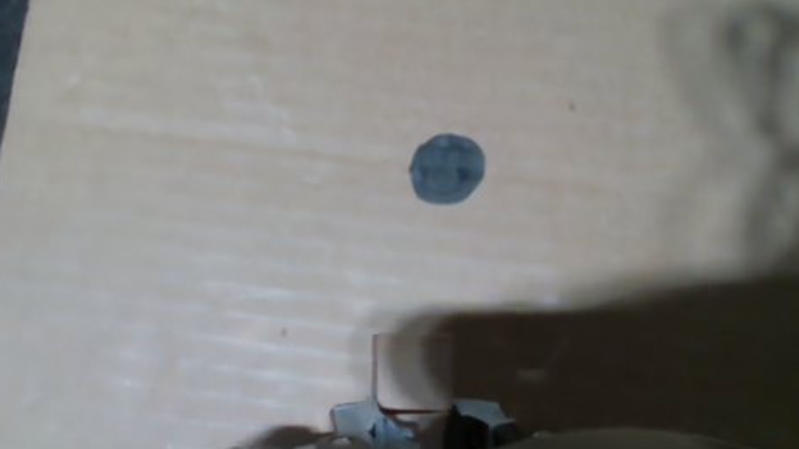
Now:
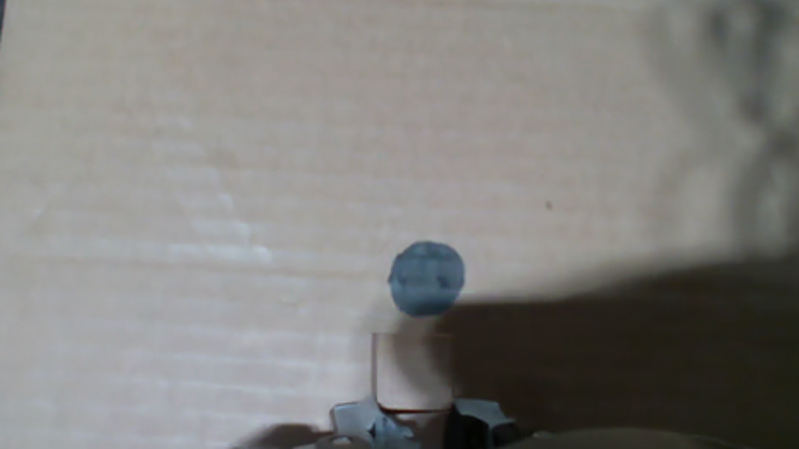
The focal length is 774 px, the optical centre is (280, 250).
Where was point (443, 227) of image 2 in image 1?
[467, 122]
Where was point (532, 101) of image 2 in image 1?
[563, 6]
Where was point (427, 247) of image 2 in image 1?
[450, 140]
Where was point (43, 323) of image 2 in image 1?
[72, 188]
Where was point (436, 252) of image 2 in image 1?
[458, 145]
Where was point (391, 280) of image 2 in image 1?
[413, 169]
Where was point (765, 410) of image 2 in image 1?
[769, 315]
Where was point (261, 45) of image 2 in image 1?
out of view
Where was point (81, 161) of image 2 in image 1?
[117, 37]
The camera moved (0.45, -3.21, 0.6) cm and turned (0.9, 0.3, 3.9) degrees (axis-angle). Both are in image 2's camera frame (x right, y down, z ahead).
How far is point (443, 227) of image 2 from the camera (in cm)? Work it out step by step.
In image 1: (467, 122)
Lens distortion: small
Corrected for the turn = (467, 122) rotated by (-0.9, -0.3, -3.9) degrees = (454, 122)
Shift in y = 122 − 227 = -105 px
Pixels from centre = 122 − 250 = -128 px
Depth = (focal length × move down − pixels from centre × move ahead) ÷ shift = (774 × (-3.21) − (-128) × 0.6) ÷ (-105) = (-2484.54 − (-76.8)) ÷ (-105) = -2407.74 ÷ (-105) = 22.9 cm
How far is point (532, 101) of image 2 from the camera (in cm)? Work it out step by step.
In image 1: (563, 6)
Lens distortion: small
Corrected for the turn = (563, 6) rotated by (-0.9, -0.3, -3.9) degrees = (540, 1)
Shift in y = 1 − 101 = -100 px
Pixels from centre = 1 − 250 = -249 px
Depth = (focal length × move down − pixels from centre × move ahead) ÷ shift = (774 × (-3.21) − (-249) × 0.6) ÷ (-100) = (-2484.54 − (-149.4)) ÷ (-100) = -2335.14 ÷ (-100) = 23.4 cm
